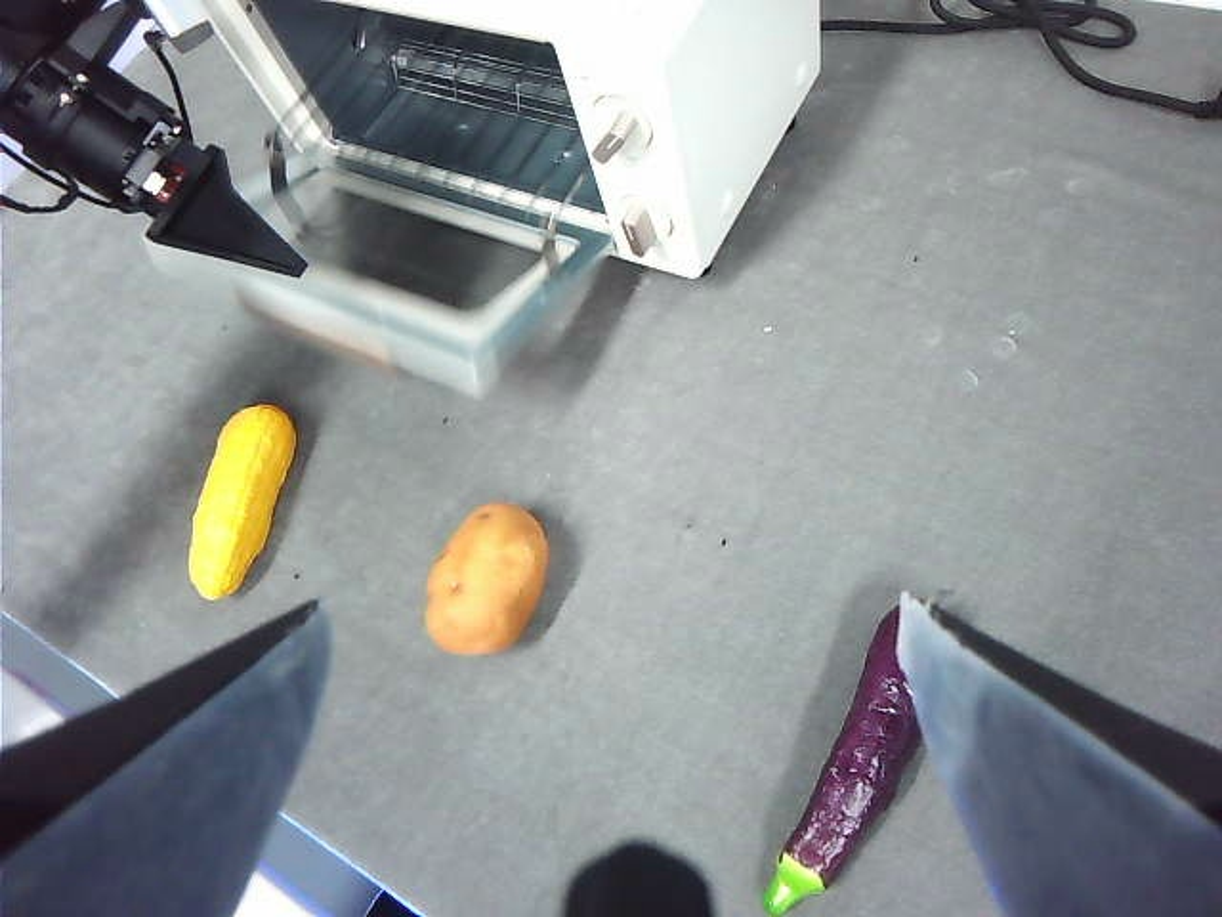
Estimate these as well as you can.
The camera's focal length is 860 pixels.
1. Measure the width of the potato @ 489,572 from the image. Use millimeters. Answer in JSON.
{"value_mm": 65}
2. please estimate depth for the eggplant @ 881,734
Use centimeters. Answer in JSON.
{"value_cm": 42.3}
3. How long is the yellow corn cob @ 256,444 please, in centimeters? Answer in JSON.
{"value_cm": 13.2}
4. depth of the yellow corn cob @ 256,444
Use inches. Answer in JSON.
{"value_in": 22.4}
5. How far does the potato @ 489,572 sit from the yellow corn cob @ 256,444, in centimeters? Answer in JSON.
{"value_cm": 20.4}
